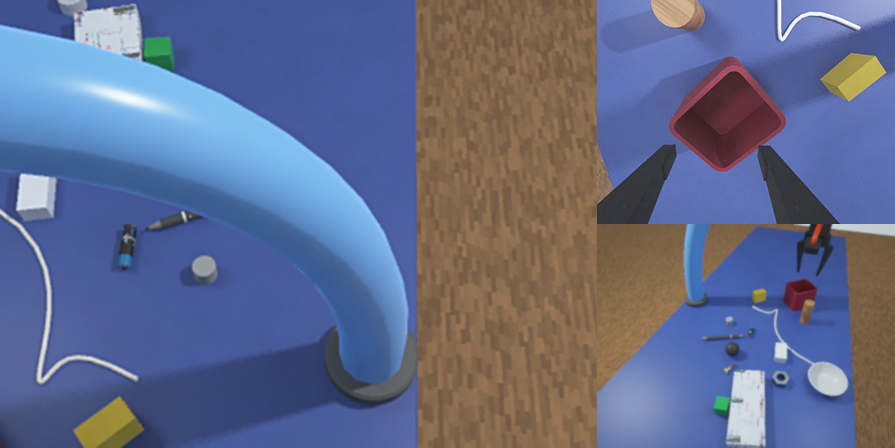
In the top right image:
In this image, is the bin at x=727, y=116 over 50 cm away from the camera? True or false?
False.

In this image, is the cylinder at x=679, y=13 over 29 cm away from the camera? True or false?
False.

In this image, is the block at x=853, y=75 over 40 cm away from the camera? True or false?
False.

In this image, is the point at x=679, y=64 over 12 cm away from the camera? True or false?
True.

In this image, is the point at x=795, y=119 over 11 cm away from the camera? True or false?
True.

